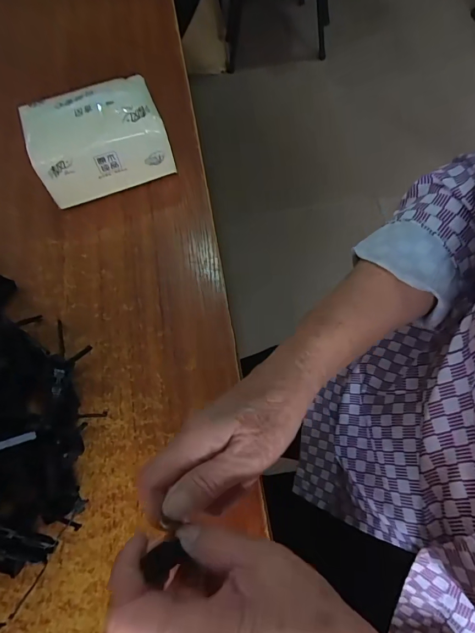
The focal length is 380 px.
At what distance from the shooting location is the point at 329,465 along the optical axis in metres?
0.44

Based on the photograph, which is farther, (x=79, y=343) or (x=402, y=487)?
(x=79, y=343)

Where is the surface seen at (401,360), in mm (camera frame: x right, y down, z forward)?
(158, 43, 368)

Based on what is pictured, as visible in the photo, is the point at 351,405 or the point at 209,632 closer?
the point at 209,632

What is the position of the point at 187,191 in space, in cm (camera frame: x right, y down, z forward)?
(-5.6, -14.0, 42.7)

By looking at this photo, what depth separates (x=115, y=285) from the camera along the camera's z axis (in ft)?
1.24

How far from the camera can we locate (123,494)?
0.30 m

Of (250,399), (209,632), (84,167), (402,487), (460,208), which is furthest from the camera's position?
(84,167)

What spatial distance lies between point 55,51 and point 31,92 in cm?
7.2

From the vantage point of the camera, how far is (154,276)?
1.246 feet

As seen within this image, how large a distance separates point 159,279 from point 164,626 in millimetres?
275

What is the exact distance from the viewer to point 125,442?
0.32m

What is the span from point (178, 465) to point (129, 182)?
0.31 meters

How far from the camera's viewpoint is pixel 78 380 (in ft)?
1.11

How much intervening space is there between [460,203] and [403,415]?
17.5 centimetres

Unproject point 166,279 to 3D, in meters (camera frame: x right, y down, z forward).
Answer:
(-0.071, -0.037, 0.379)

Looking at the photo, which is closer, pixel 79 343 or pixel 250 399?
pixel 250 399

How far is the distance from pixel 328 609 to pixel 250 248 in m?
1.16

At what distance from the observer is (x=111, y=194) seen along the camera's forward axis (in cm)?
42.2

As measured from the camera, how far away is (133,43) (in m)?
0.56

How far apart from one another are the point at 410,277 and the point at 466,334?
5.4 cm

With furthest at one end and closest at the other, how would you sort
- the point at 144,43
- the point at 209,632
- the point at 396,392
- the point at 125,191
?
the point at 144,43, the point at 125,191, the point at 396,392, the point at 209,632

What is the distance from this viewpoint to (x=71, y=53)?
587 millimetres
